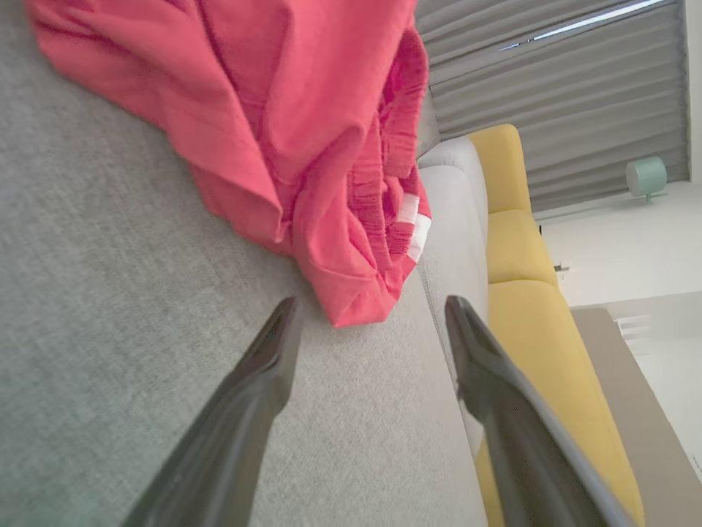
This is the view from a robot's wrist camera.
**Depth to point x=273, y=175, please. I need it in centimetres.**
approximately 13.8 cm

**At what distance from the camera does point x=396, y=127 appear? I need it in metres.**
approximately 0.176 m

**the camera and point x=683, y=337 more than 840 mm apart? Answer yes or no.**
yes

